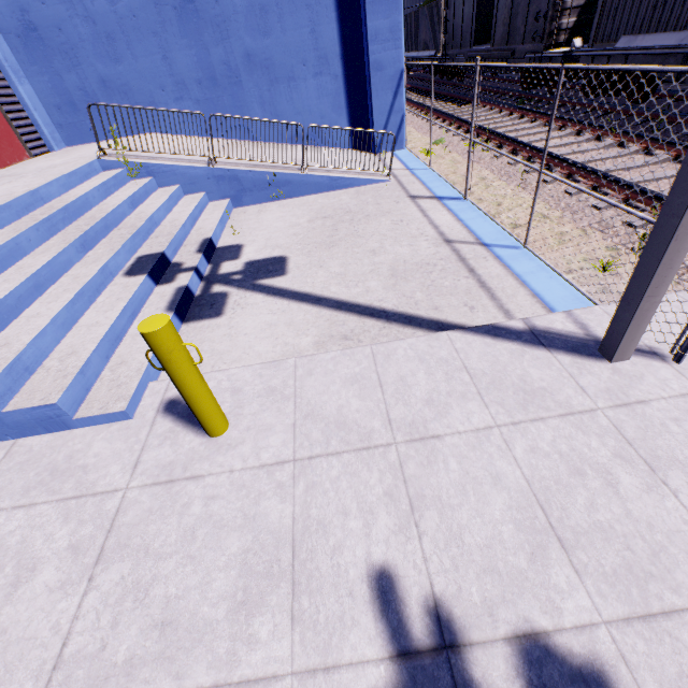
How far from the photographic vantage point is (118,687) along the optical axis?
1847mm

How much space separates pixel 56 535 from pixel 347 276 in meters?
4.13

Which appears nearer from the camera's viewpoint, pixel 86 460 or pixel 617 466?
pixel 617 466

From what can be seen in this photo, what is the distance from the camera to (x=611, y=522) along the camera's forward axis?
2.12 metres

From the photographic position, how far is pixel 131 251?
556cm

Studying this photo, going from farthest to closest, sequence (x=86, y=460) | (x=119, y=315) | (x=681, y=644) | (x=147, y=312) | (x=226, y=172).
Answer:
(x=226, y=172), (x=147, y=312), (x=119, y=315), (x=86, y=460), (x=681, y=644)

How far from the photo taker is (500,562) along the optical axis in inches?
80.4

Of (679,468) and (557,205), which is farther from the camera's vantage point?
(557,205)

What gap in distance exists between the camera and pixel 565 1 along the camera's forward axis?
37.9ft

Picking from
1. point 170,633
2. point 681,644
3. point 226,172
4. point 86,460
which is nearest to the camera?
point 681,644

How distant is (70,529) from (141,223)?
205 inches

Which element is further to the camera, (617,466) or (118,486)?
(118,486)

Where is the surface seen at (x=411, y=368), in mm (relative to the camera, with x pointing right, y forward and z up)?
(655, 3355, -236)

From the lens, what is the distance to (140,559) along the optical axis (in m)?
2.33

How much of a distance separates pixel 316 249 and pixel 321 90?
22.8 feet

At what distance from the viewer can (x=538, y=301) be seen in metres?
4.04

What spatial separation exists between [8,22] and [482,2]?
2256cm

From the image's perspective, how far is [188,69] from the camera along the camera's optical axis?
9.34m

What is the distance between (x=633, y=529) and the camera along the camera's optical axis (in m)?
2.08

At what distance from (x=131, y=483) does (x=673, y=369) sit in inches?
182

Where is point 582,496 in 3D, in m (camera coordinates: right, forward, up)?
(1.56, 2.26, -1.00)

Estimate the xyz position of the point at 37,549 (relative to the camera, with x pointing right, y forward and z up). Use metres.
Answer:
(-2.21, 2.48, -1.49)

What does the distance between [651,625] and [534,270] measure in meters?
3.81
